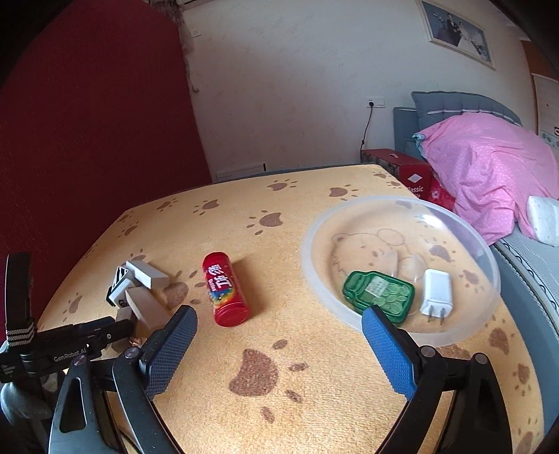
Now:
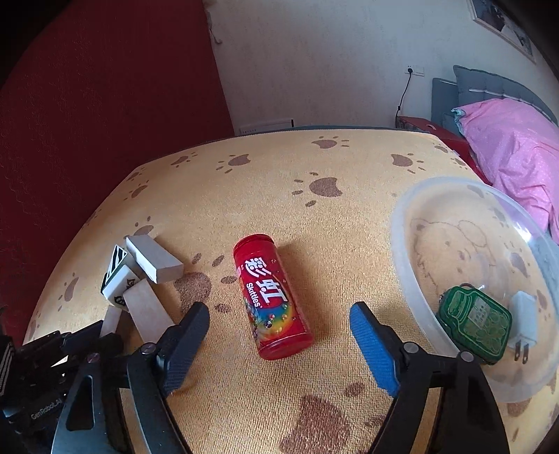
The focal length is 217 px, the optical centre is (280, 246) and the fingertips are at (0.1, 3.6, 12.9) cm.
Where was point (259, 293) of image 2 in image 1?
[215, 283]
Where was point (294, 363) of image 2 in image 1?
[239, 329]
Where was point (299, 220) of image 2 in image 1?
[249, 244]
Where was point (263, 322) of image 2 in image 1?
[216, 298]
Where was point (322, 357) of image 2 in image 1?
[258, 324]
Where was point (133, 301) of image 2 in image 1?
[134, 300]
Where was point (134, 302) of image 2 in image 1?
[134, 301]
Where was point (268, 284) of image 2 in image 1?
[221, 278]
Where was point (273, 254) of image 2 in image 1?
[226, 263]
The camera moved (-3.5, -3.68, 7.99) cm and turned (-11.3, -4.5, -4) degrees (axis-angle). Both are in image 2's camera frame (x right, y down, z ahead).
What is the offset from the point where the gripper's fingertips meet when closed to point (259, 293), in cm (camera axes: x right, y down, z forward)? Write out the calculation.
Same point in image 1: (215, 283)
Lens distortion: small
Corrected for the turn = (215, 283) rotated by (11.3, 4.5, 4) degrees = (233, 236)
Shift in y = 236 - 293 = -57 px
Pixels from centre = 236 - 246 = -10 px
Depth = (focal length × move down - pixels from centre × move ahead) / shift = (217 × (-3.68) - (-10) × 7.99) / (-57) = (-798.56 - (-79.9)) / (-57) = -718.66 / (-57) = 12.6 cm
Right of the camera = (x - centre x) × depth / focal length = (259 - 280) × 12.6 / 217 = -1.2 cm
Down from the camera = (y - centre y) × depth / focal length = (293 - 246) × 12.6 / 217 = 2.7 cm
From the fingertips = (right, down, depth) - fingertips = (-1.2, 2.7, 12.6) - (0.1, 3.6, 12.9) = (-1.3, -0.9, -0.3) cm
Is that point where the fingertips would close? yes
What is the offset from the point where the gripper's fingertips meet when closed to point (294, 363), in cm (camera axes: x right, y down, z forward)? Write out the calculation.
Same point in image 1: (239, 329)
Lens distortion: large, but it has little effect on this depth
Corrected for the turn = (239, 329) rotated by (11.3, 4.5, 4) degrees = (254, 280)
Shift in y = 280 - 363 = -83 px
Pixels from centre = 280 - 246 = 34 px
Depth = (focal length × move down - pixels from centre × move ahead) / shift = (217 × (-3.68) - 34 × 7.99) / (-83) = (-798.56 - 271.66) / (-83) = -1070.22 / (-83) = 12.9 cm
Right of the camera ≈ 0.9 cm
Down from the camera ≈ 7.8 cm
From the fingertips = (right, down, depth) - fingertips = (0.9, 7.8, 12.9) - (0.1, 3.6, 12.9) = (0.8, 4.2, 0.0) cm
Is that point where the fingertips would close? no
